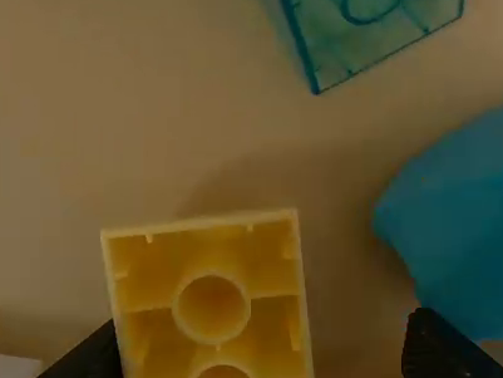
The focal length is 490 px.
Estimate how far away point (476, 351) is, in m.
0.07
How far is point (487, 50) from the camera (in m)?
0.10
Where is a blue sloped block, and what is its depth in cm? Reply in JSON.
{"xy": [487, 220], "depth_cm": 7.8}
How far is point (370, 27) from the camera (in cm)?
8.7
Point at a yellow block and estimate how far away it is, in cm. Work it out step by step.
Pixel: (212, 309)
Edges: (120, 353), (307, 332)
Size in the image = √((307 - 120)² + (353 - 332)²) = 188 px
Actual size ≈ 3.1 cm
Depth = focal length · actual size / size in the image = 490 · 3.1 / 188 = 8.1 cm
